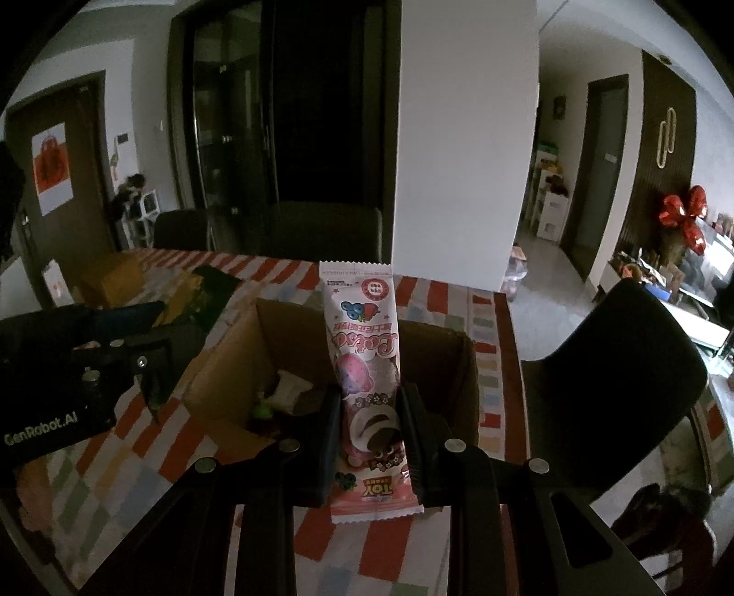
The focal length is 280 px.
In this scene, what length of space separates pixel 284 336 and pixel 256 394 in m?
0.08

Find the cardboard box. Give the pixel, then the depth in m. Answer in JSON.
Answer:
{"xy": [239, 361], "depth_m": 0.272}

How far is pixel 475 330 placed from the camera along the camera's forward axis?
49.1cm

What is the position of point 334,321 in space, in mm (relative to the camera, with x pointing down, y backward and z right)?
(3, -129, -17)

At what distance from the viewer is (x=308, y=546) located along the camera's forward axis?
0.22m

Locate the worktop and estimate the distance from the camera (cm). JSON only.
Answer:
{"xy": [486, 339], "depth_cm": 47.1}

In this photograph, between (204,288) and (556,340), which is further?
(556,340)

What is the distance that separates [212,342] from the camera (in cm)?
45.1

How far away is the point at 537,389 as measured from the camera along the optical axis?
62.8cm

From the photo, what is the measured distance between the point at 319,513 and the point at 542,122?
4.70 m

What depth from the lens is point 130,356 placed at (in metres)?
0.08

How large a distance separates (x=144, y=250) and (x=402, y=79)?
1260 mm

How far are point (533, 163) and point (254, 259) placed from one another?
375.2 cm

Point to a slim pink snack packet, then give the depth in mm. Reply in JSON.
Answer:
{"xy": [367, 358], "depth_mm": 120}

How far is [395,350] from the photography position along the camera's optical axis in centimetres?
12.5

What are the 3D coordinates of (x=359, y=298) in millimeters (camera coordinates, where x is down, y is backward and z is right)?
(-8, -136, -6)

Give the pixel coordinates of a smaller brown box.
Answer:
(109,279)

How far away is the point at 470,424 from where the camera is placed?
19.4cm

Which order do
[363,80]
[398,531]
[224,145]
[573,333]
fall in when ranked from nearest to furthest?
1. [398,531]
2. [573,333]
3. [363,80]
4. [224,145]

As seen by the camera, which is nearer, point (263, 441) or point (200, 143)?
point (263, 441)

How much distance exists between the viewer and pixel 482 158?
103.4cm
